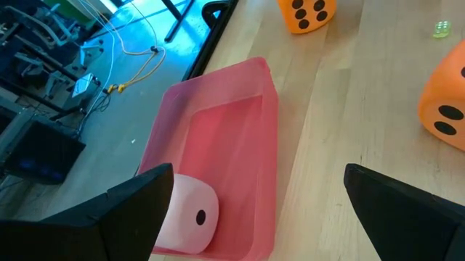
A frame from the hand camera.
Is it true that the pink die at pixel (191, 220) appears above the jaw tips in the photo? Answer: no
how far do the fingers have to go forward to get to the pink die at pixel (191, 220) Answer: 11.3 centimetres
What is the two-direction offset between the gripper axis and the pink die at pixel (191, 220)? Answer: left: 5.8 centimetres and down: 12.4 centimetres
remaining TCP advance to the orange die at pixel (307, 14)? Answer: 32.2 centimetres
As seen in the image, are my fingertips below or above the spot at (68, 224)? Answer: above
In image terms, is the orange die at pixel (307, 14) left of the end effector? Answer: no
